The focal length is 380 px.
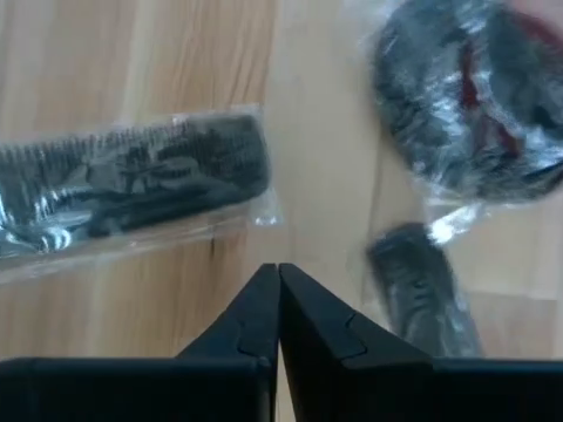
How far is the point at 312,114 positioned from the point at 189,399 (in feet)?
0.360

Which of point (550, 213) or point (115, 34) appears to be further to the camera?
point (550, 213)

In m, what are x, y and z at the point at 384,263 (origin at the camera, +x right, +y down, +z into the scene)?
(0.035, 0.018, 0.136)

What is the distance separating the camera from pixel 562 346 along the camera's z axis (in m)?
0.164

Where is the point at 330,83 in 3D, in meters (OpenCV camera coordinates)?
(0.016, -0.044, 0.132)

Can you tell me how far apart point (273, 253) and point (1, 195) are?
81 millimetres

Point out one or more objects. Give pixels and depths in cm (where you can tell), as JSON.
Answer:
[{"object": "short dark stick", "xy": [421, 287], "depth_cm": 14.1}, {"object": "clear packet", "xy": [70, 192]}]

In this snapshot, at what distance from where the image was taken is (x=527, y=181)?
0.504 ft

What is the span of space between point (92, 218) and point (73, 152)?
0.77 inches

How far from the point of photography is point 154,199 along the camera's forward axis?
0.365 feet

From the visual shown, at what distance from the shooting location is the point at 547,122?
154 mm

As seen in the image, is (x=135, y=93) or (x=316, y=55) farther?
(x=316, y=55)

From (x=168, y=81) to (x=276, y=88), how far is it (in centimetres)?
3.5

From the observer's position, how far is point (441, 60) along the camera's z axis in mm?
140

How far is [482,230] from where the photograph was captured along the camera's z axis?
0.152 meters

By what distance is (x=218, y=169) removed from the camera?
118 millimetres

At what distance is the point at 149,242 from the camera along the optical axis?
111mm

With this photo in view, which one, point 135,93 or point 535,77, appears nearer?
point 135,93
